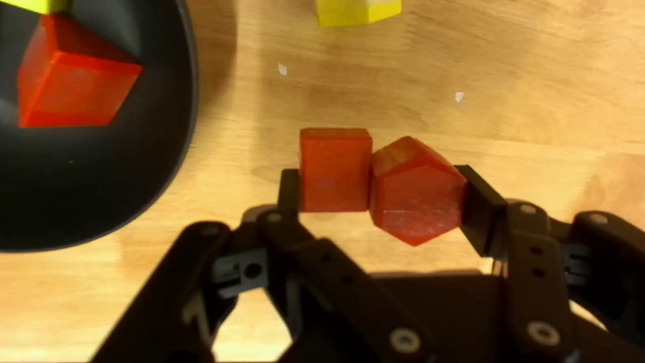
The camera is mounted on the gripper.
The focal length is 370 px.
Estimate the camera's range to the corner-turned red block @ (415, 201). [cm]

14.3 cm.

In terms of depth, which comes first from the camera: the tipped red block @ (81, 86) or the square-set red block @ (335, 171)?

The square-set red block.

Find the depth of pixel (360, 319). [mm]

71 mm.

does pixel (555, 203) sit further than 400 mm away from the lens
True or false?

False.

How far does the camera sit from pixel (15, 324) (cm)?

26.8 cm.

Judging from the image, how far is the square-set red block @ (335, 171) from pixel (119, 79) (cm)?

12.0 cm.

